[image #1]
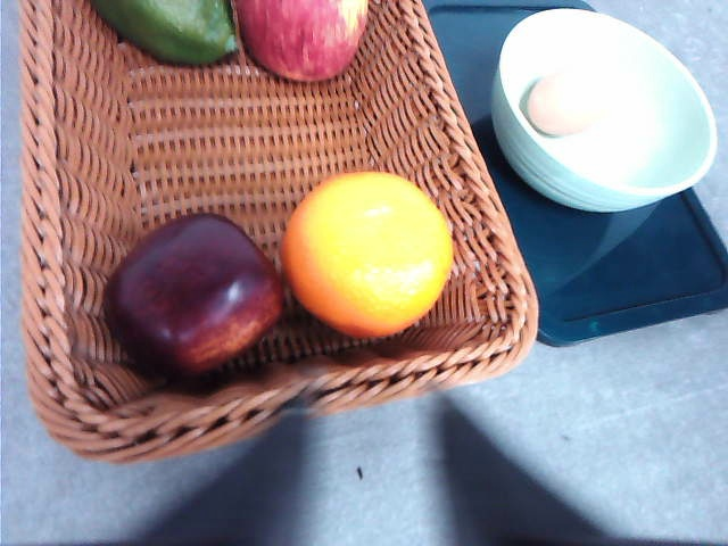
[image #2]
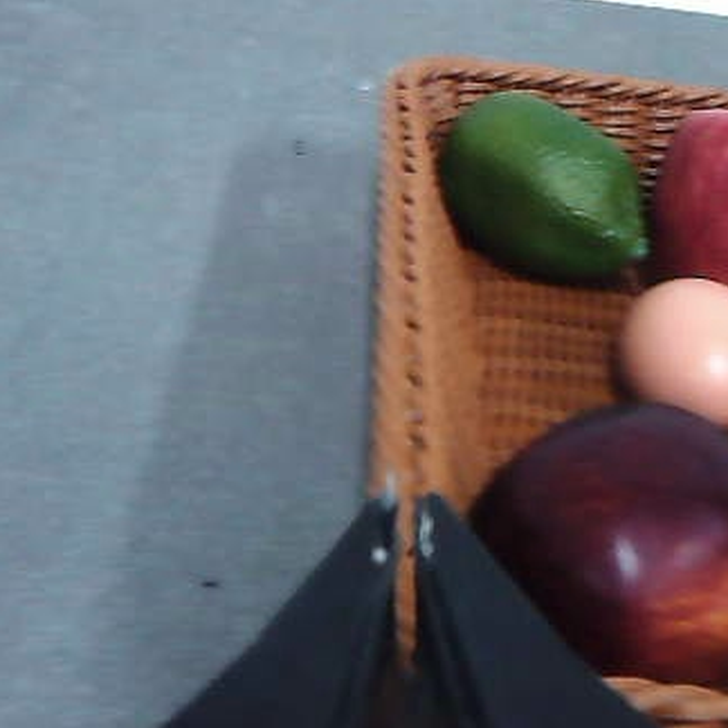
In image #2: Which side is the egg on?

Right.

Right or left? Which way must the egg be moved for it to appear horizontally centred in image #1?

Left.

